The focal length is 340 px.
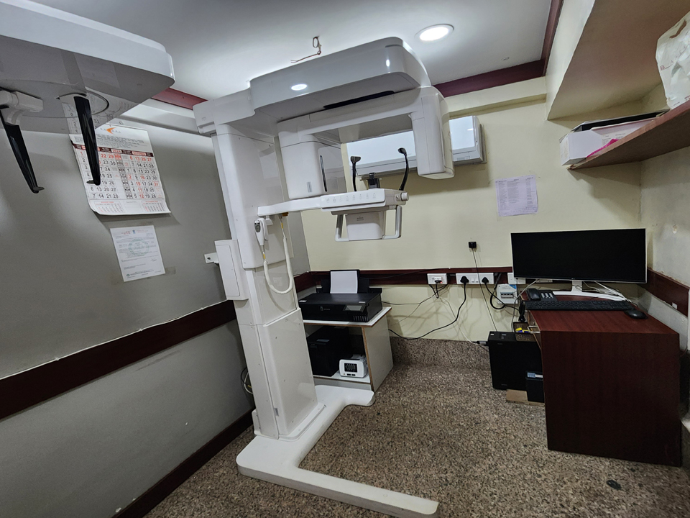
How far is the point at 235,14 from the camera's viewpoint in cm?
123

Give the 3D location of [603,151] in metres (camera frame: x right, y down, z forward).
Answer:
(1.09, -0.46, 1.56)

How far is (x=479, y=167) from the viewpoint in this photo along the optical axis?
7.87ft

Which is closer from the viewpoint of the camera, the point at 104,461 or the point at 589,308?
the point at 104,461

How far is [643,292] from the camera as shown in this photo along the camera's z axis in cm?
207

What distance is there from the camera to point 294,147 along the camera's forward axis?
146cm

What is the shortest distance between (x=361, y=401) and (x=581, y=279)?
1.49 m

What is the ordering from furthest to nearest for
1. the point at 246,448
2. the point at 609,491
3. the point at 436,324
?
the point at 436,324, the point at 246,448, the point at 609,491

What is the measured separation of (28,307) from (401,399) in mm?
2039

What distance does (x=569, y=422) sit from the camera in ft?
5.56

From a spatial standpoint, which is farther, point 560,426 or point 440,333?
point 440,333

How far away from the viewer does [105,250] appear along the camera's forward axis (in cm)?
145

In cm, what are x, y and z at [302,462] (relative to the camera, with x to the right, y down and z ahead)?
(-23, 106, 177)

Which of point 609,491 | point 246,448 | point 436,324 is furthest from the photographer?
point 436,324

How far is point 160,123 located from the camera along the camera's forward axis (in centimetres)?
160

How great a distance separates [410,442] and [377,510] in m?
0.47

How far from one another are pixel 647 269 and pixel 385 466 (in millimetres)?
1724

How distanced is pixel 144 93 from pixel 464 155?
187 cm

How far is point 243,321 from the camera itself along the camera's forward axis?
1760 millimetres

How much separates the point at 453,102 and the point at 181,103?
67.2 inches

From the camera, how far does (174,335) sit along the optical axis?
5.60 feet

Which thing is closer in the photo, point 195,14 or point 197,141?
point 195,14

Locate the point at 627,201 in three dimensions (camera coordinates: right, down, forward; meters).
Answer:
(1.64, -0.33, 2.15)
